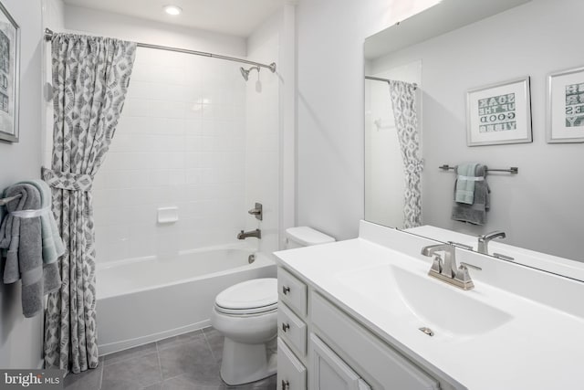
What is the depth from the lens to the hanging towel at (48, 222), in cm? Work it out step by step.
Edge pixels: (28, 180), (49, 263)
Real size across the view ~ 37.8 cm
Size in pixels = sqrt((49 - 28)**2 + (263 - 180)**2) = 86 px
Focal length ~ 300 px
Distance = focal length * real size / size in pixels = 300 * 37.8 / 86 = 131.9 cm
